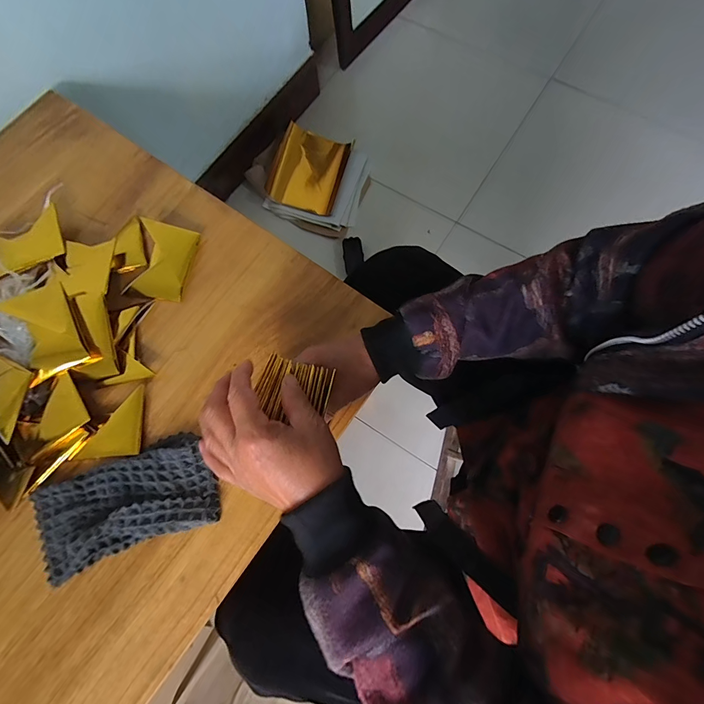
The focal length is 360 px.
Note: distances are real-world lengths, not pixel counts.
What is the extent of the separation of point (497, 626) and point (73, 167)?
0.743m

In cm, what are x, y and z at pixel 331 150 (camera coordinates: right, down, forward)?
(-5.8, -57.4, 101.7)

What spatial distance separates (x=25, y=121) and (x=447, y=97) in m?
1.211

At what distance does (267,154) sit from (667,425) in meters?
1.110

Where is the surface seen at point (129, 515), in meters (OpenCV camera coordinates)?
(-0.228, 0.168, 0.365)

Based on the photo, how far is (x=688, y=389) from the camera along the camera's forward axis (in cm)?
18.7

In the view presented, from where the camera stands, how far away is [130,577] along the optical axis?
366 millimetres

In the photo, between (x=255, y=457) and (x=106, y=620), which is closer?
(x=255, y=457)

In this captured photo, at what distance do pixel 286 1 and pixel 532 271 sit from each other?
3.155 feet

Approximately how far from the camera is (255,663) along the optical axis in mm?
366

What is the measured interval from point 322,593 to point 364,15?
139.6 cm

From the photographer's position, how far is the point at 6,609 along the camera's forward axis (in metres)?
0.363

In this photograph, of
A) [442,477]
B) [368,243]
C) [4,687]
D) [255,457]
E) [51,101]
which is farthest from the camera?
[368,243]

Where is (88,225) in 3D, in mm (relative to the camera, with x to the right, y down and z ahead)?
(-350, -169, 474)

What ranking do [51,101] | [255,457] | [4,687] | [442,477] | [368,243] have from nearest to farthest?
1. [255,457]
2. [4,687]
3. [51,101]
4. [442,477]
5. [368,243]

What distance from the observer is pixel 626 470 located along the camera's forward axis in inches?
8.58

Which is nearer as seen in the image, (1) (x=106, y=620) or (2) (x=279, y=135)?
(1) (x=106, y=620)

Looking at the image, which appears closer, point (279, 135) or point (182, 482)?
point (182, 482)

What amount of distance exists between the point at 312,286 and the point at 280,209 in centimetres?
63.9

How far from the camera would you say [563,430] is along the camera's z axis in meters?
0.260

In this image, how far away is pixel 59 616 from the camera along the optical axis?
35.8 cm

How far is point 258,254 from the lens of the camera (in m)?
0.454

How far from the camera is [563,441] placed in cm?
25.9
